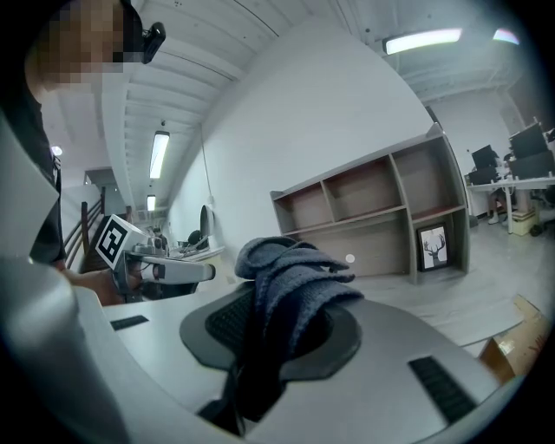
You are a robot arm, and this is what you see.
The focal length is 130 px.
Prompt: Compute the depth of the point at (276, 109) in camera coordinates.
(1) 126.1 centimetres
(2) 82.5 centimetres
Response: 2

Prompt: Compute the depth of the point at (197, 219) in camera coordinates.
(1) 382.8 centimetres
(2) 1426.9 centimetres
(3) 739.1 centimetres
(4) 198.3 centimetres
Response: 4

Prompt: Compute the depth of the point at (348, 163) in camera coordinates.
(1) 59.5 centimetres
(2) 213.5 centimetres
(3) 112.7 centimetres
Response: 1

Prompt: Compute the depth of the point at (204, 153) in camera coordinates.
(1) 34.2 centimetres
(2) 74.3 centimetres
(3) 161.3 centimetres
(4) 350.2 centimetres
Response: 3

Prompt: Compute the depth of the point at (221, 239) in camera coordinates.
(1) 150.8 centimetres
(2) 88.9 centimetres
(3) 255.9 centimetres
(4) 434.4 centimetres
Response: 1

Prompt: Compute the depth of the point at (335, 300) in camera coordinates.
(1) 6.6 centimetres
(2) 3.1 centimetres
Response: 1

